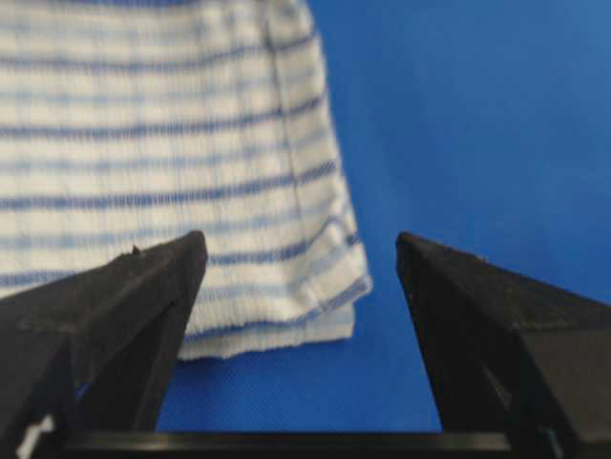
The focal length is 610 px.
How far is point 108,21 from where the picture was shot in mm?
243

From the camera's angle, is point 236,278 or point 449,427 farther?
point 236,278

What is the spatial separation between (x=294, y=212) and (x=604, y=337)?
14.6 centimetres

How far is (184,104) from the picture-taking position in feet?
0.783

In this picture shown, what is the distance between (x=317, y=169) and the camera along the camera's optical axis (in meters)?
0.231

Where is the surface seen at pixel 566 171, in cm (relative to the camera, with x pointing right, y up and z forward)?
(11.2, 2.2, 25.0)

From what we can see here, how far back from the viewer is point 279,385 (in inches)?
8.29

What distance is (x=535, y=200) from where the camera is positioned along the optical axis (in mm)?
244

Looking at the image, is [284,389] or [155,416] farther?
[284,389]

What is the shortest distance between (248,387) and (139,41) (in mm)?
142

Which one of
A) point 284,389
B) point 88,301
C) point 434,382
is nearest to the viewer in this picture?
point 88,301

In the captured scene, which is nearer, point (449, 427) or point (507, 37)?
point (449, 427)

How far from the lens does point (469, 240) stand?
0.770 ft

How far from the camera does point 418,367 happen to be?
0.713 ft

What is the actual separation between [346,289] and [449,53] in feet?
0.381

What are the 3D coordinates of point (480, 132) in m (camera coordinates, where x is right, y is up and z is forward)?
(0.077, 0.039, 0.251)

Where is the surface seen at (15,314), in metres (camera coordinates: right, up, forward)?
(-0.045, -0.014, 0.098)

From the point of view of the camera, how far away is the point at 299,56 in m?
0.240

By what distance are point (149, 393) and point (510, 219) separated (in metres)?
0.165

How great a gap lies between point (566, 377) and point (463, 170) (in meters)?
0.165

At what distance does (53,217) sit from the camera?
0.217 metres

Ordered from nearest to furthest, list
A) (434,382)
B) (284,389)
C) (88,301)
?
(88,301)
(434,382)
(284,389)

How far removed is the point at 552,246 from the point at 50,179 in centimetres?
19.3
